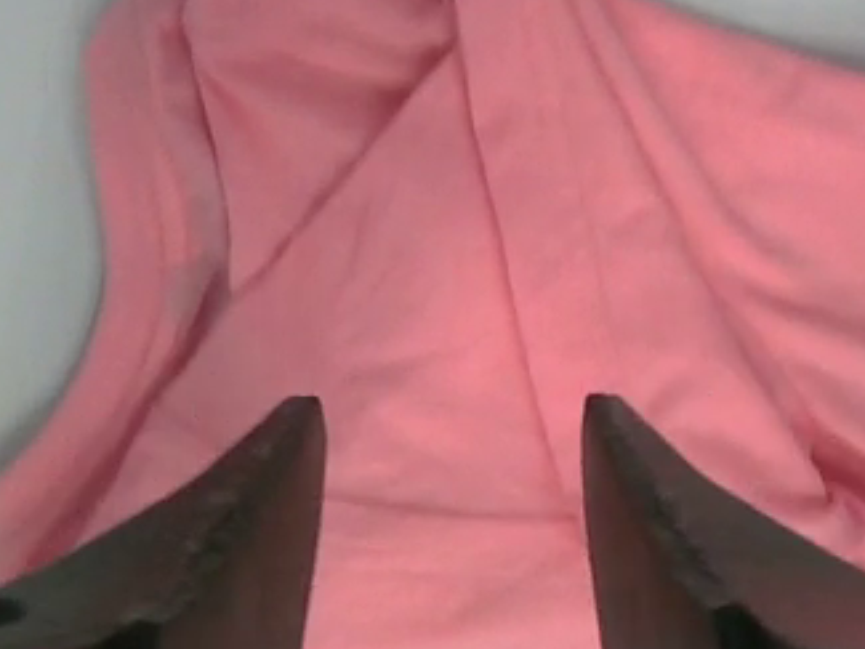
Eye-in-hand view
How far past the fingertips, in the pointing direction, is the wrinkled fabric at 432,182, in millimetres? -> 109 millimetres along the approach axis.
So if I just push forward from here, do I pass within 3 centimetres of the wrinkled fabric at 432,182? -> no
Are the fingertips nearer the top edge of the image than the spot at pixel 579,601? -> Yes.
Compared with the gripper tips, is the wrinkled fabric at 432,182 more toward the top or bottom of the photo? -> The wrinkled fabric at 432,182 is closer to the top edge than the gripper tips.
